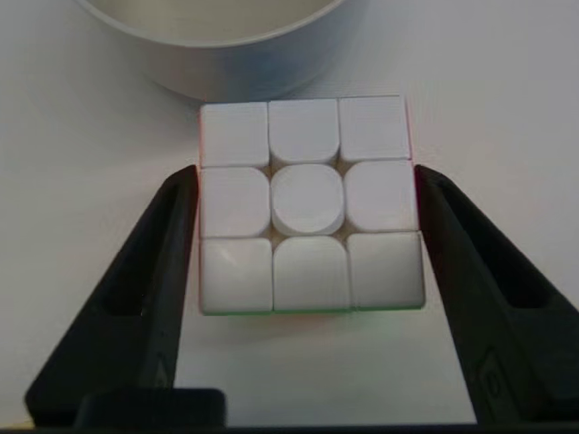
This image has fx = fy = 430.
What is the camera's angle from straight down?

11°

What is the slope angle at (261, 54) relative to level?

86°

